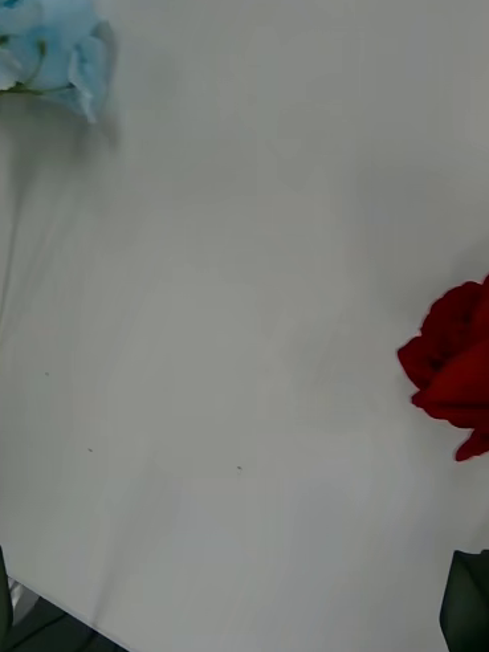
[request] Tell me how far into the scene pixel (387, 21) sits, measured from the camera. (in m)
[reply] 0.266 meters
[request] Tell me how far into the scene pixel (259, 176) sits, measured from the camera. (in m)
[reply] 0.308 meters
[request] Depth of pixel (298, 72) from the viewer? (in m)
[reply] 0.286 meters
